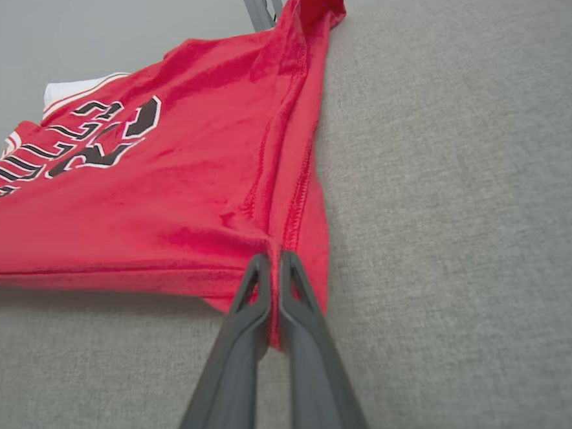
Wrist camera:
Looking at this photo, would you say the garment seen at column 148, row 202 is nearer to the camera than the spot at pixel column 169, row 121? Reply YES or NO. YES
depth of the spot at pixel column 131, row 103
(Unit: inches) 11.4 inches
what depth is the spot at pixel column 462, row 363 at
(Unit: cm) 10.6 centimetres
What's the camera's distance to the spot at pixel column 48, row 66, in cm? 70.7 centimetres
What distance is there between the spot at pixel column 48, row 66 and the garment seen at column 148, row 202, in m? 0.779 metres
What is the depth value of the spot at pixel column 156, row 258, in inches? 5.6 inches
